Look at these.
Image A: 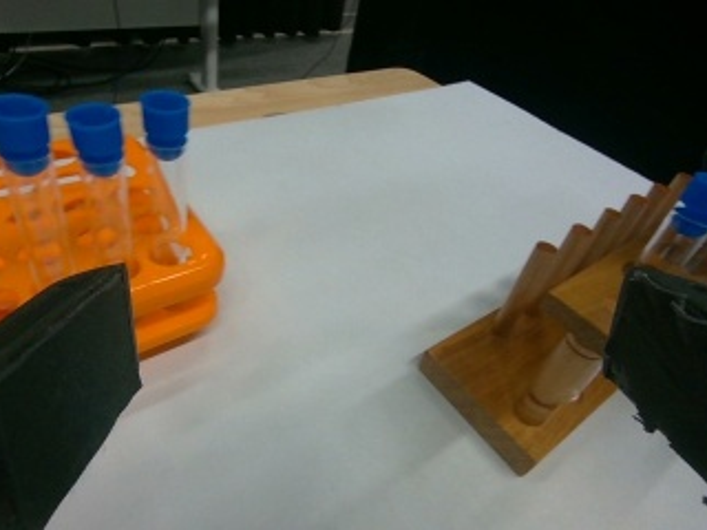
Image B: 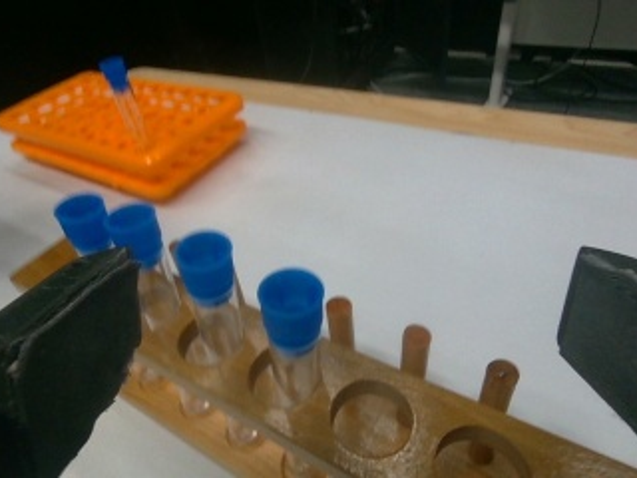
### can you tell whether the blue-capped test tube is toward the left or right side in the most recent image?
Left

